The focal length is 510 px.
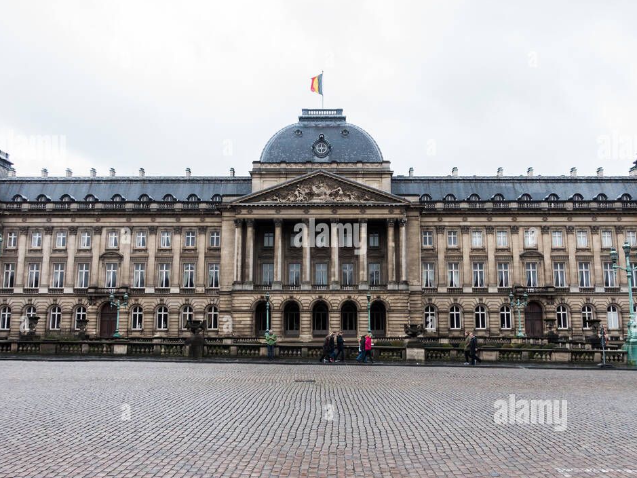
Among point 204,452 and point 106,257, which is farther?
point 106,257

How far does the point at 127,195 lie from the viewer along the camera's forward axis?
6404cm

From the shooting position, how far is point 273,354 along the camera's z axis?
30.8m

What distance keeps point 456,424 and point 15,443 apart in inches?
309

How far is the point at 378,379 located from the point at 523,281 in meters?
42.6

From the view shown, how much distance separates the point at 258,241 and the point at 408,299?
18304mm

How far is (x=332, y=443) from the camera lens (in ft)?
27.0

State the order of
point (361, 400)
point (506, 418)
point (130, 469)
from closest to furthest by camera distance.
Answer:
point (130, 469) → point (506, 418) → point (361, 400)

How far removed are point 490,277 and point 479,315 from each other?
4545mm

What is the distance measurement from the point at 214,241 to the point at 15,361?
114 ft

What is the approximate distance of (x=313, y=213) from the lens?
180 ft

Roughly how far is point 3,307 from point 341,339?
4624cm

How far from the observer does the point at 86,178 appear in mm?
65181

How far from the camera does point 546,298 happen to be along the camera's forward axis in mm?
55335

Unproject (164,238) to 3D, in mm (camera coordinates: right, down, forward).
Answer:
(-18027, 13, 59831)

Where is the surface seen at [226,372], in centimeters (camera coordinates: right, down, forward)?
(-401, 582, 2183)

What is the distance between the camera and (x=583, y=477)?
6406mm

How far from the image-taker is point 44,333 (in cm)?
5529

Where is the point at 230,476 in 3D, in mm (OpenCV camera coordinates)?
(-1127, 3065, 6377)

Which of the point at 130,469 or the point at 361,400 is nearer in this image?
the point at 130,469

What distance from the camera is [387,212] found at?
5460cm

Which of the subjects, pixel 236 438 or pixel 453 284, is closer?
pixel 236 438

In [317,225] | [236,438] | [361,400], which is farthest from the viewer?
[317,225]
